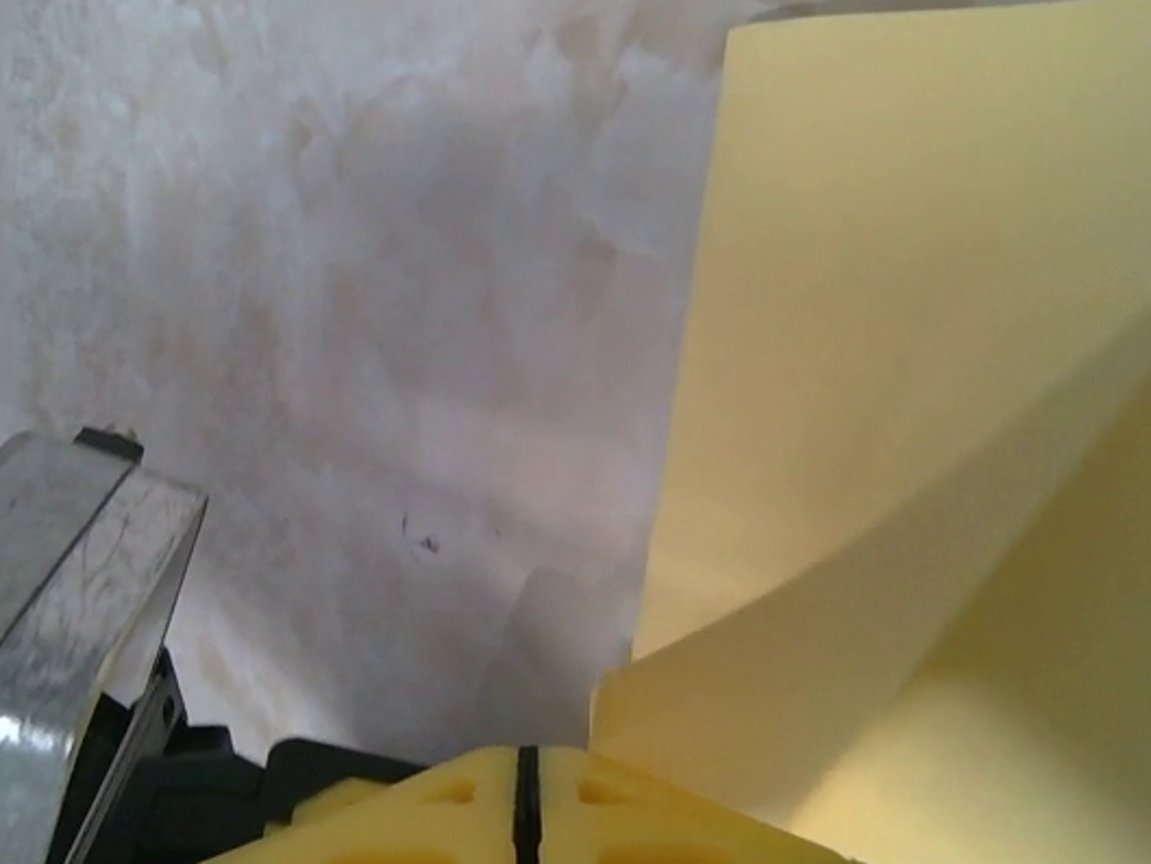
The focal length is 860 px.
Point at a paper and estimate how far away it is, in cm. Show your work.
Pixel: (958, 249)
Edges: (860, 727), (1006, 8)
Span in pixels = √((1006 - 860)² + (727 - 8)²) = 734 px
Real span ≈ 9.1 cm
Depth = focal length · real span / span in pixels = 860 · 9.1 / 734 = 10.7 cm
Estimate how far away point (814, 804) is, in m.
0.122
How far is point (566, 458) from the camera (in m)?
0.154
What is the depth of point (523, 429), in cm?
16.2
